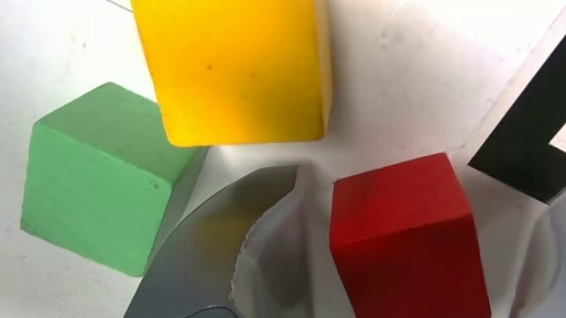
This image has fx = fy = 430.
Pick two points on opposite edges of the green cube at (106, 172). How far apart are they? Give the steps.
Physical span ≈ 5.4 cm
Opposite edges: (73, 251), (139, 96)
Span in the image = √((139 − 73)² + (251 − 96)²) = 168 px
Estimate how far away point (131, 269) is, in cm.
13.3
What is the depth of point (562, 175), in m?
0.143
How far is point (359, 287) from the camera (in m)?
0.124
